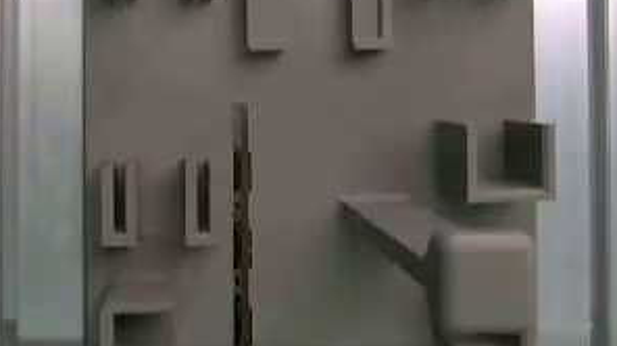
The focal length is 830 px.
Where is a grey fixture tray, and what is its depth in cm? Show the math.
Position in the image: (363, 15)
Opposite edges: (86, 133), (551, 133)
Span in pixels = 551 - 86 = 465 px
Physical span: about 20.1 cm
Depth = focal length * physical span / span in pixels = 830 * 20.1 / 465 = 35.9 cm
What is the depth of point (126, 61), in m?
0.38
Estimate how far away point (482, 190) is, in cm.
34.4
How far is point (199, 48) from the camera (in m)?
0.38
